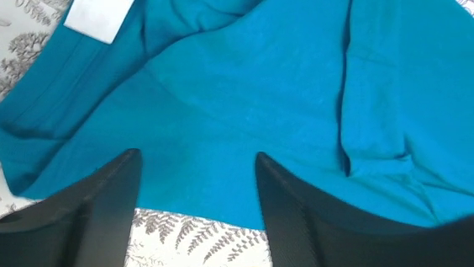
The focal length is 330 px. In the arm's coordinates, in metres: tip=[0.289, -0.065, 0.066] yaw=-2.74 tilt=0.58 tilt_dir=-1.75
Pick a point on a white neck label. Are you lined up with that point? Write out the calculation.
White neck label: pixel (99, 9)
Spot straight below the gripper: (170, 120)
Gap right in the image ≈ -0.033 m
Gap up in the image ≈ 0.061 m
Image right, in the arm's axes = (cos(yaw), sin(yaw)) = (cos(-2.74), sin(-2.74)) = (-0.920, -0.391)
Image up, in the arm's axes = (-sin(yaw), cos(yaw)) = (0.391, -0.920)
Move = gap right × image right + gap up × image up = -0.033 × (-0.920, -0.391) + 0.061 × (0.391, -0.920) = (0.054, -0.043) m
Target = tip + move = (0.289, -0.065) + (0.054, -0.043) = (0.343, -0.108) m
Distance to move = √(0.054² + (-0.043)²) = 0.069 m
Lined up (within 0.02 m)? 0.069 ≥ 0.02, so no
